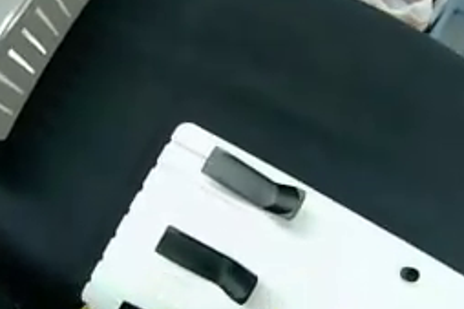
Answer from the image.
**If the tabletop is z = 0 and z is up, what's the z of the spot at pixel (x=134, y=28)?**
0mm

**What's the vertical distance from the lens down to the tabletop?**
278mm

